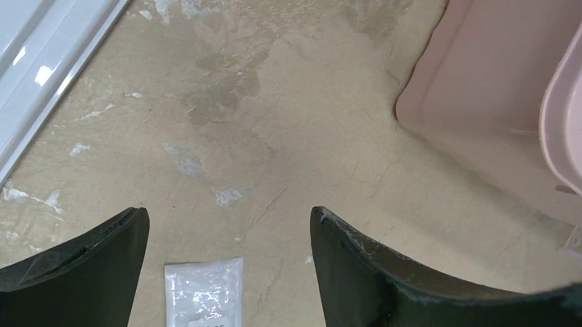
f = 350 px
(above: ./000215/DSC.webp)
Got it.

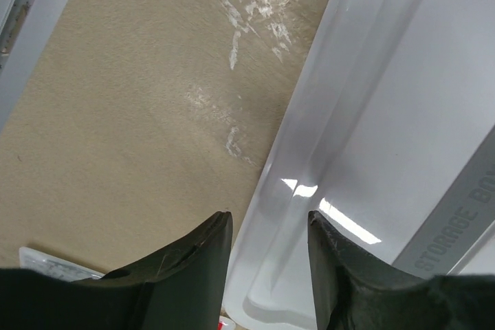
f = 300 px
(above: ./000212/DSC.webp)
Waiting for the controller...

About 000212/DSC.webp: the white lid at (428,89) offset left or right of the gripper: right: 7.7 centimetres
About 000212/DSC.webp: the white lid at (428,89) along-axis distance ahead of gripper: 4.2 centimetres
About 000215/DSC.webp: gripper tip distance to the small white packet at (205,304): 14.7 centimetres
